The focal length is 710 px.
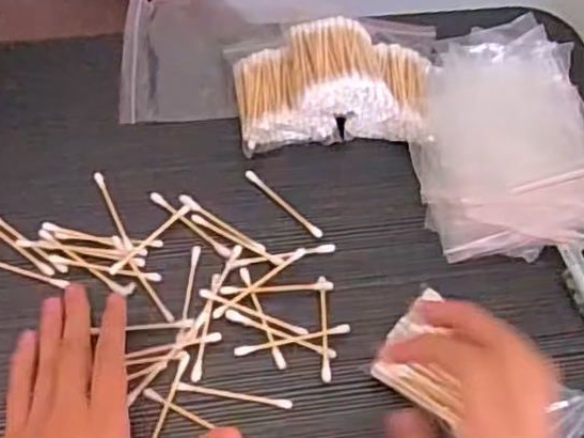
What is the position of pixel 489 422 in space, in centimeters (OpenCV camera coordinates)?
(8.1, 8.4, 29.7)

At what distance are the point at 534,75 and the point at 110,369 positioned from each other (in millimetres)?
349

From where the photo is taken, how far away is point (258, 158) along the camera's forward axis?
0.499m

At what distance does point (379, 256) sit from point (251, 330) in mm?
95

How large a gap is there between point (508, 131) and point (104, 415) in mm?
317

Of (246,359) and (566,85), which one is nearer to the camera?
(246,359)

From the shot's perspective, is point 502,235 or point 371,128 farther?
point 371,128

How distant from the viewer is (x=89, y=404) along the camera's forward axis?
1.196 feet

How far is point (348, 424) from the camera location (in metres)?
0.399

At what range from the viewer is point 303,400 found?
408 millimetres

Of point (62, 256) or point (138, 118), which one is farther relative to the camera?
point (138, 118)

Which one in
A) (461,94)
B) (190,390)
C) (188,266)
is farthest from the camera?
(461,94)

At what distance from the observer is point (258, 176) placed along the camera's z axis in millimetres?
488

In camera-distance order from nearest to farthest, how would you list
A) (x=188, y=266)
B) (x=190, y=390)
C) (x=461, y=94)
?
1. (x=190, y=390)
2. (x=188, y=266)
3. (x=461, y=94)

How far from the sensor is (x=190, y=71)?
53.8 cm

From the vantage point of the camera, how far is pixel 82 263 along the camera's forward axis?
1.459 feet

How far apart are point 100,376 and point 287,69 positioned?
0.249 meters

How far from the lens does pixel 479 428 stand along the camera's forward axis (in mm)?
298

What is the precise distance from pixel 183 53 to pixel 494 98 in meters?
0.233

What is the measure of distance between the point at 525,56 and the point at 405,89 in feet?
0.294

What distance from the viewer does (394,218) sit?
0.471m

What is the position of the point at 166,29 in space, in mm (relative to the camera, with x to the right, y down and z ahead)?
(-98, -148, 553)

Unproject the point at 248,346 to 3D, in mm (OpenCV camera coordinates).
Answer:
(-26, 76, 423)
